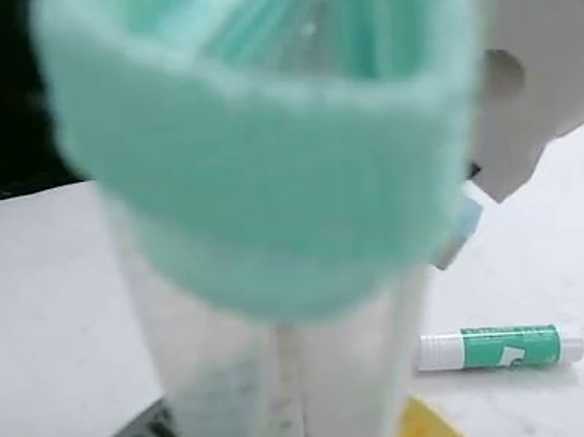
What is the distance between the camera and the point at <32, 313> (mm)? 382 millimeters, roughly.
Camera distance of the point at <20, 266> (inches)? It's about 16.6 inches away.
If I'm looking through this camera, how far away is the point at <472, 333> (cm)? It's roughly 32.9 centimeters from the lens.
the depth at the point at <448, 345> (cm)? It's about 32.3 centimeters away.
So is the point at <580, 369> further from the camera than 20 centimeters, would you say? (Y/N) Y
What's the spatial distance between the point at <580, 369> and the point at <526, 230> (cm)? It's about 12.7 centimeters.
